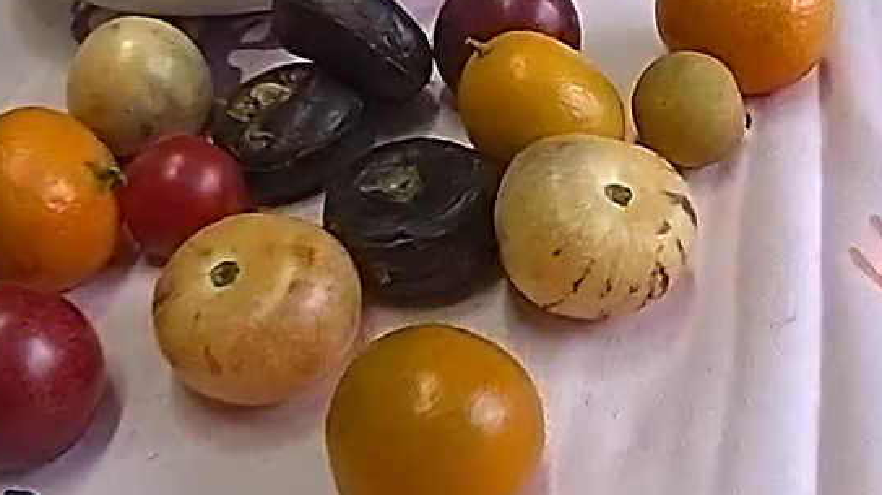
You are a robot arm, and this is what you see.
Q1. If the image were rotated 90 degrees counterclockwise, would the dark brown fruit near (411,203) be below or above the pale round fruit near (593,218)?
A1. below

Q2. Is pulling the pale round fruit near (593,218) to the left in the photo a way to move it away from the dark brown fruit near (411,203)?
A2. no

